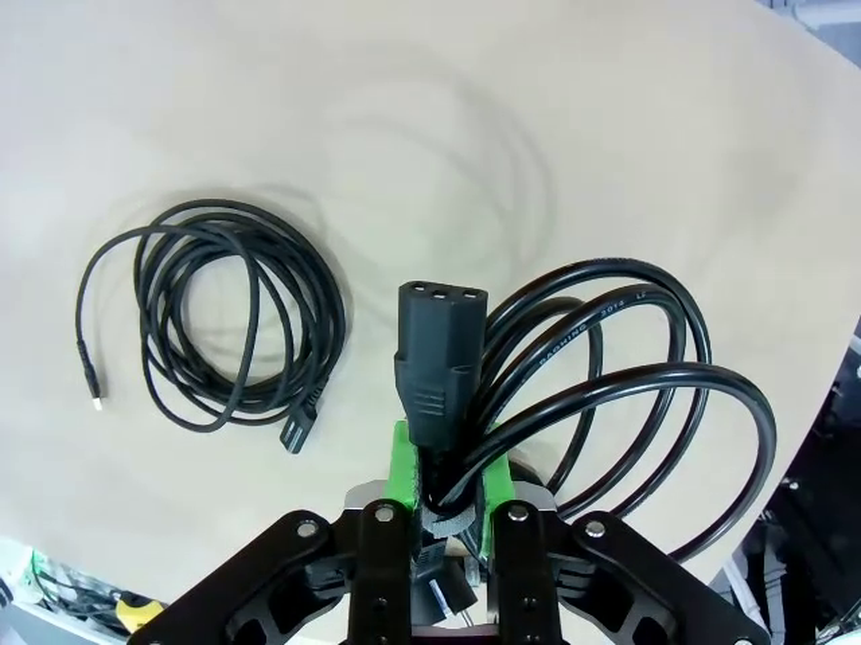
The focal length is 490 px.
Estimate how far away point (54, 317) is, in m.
0.273
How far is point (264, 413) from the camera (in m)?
0.287
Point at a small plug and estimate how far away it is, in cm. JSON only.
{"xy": [299, 429], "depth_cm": 29.1}
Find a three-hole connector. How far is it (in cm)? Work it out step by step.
Pixel: (433, 352)
Opposite edges: (394, 366), (480, 371)
Size in the image = sqrt((480 - 394)**2 + (371 - 366)**2) = 86 px
True size ~ 2.2 cm
Depth = focal length * true size / size in the image = 490 * 2.2 / 86 = 12.5 cm
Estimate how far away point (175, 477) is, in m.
0.328
